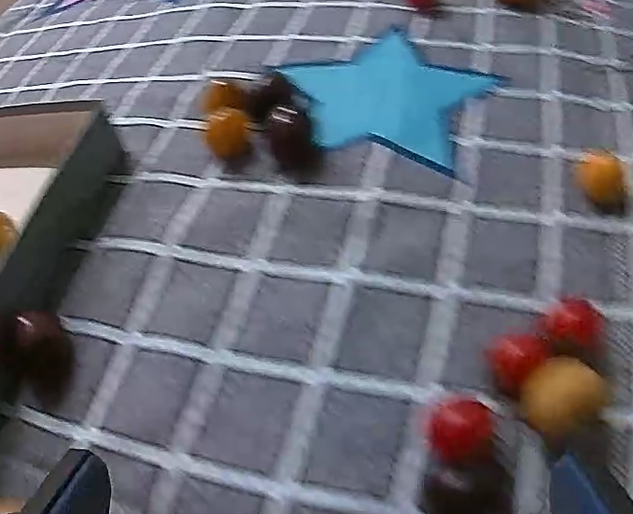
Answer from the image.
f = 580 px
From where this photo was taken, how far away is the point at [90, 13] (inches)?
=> Close to 16.5 in.
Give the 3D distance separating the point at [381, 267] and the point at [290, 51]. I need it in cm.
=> Roughly 16.8 cm.
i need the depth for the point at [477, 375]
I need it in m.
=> Looks like 0.190 m.
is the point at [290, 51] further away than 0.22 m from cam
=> yes
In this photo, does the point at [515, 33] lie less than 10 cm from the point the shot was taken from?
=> no
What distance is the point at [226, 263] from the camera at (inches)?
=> 9.3 in.
